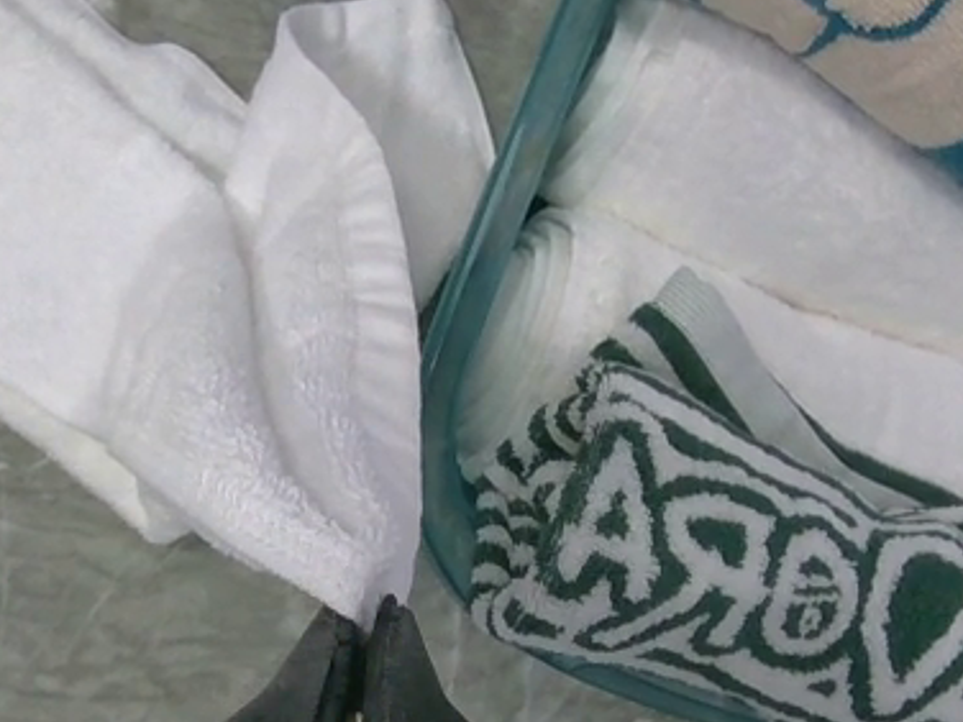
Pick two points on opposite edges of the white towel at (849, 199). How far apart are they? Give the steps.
Real size ≈ 6.2 cm
Opposite edges: (805, 305), (880, 128)
Size in the image = √((880 − 805)² + (305 − 128)²) = 192 px
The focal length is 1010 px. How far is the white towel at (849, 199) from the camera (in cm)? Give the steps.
Depth = focal length × real size / size in the image = 1010 × 6.2 / 192 = 32.6 cm
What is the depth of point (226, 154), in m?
0.361
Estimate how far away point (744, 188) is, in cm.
32.5
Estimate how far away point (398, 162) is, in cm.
35.5
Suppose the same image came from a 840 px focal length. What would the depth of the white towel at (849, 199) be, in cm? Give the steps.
Depth = focal length × real size / size in the image = 840 × 6.2 / 192 = 27.1 cm
